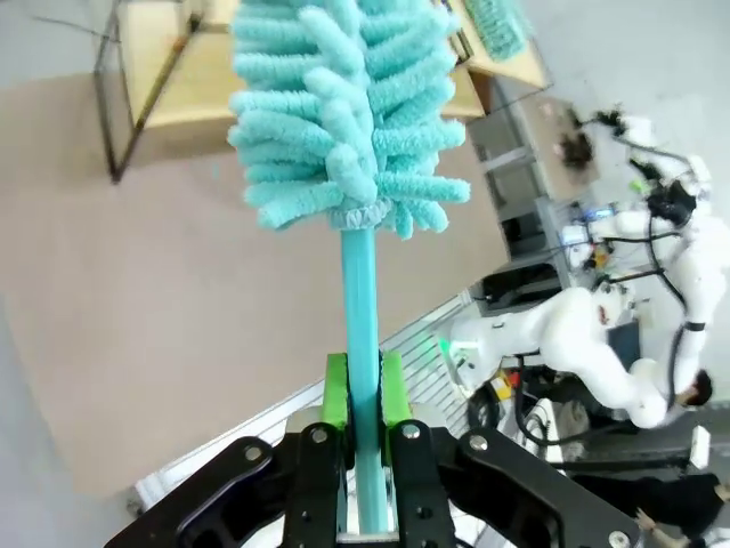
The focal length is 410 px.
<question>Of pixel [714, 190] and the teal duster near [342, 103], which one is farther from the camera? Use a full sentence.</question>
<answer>Between the teal duster near [342, 103] and pixel [714, 190], the more distant from the lens is pixel [714, 190].</answer>
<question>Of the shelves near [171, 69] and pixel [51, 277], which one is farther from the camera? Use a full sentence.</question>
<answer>Between pixel [51, 277] and the shelves near [171, 69], the more distant from the lens is pixel [51, 277].</answer>
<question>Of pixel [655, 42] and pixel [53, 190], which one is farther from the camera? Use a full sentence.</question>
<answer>Between pixel [53, 190] and pixel [655, 42], the more distant from the lens is pixel [655, 42].</answer>
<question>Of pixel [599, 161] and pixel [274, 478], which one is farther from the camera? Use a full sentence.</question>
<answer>Between pixel [274, 478] and pixel [599, 161], the more distant from the lens is pixel [599, 161].</answer>
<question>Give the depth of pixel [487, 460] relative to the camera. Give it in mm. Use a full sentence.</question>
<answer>The scene depth at pixel [487, 460] is 95mm.</answer>
